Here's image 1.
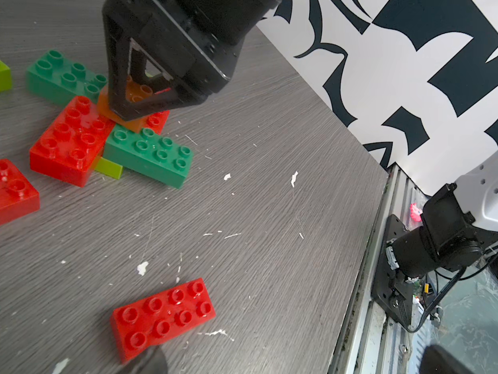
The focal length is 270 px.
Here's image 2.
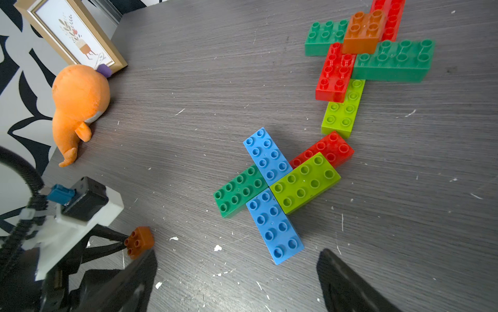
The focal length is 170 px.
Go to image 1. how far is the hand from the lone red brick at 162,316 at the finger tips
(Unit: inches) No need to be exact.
approximately 5 in

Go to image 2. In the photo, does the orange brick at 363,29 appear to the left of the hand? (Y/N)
N

